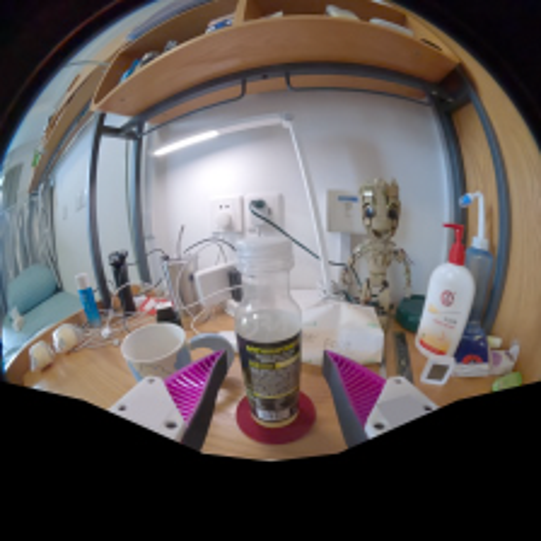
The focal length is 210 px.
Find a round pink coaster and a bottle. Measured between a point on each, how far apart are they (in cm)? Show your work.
Round pink coaster: at (305, 419), depth ≈ 18.3 cm
Bottle: at (266, 317), depth ≈ 13.0 cm
Difference across the image ≈ 13.7 cm
Depth difference = 18.3 - 13.0 = 5.3 cm
Distance = sqrt(difference across the image^2 + depth difference^2) = sqrt(13.7^2 + 5.3^2) = 14.7 cm
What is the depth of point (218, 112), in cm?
42.7
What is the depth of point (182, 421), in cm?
6.2
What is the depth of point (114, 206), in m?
0.549
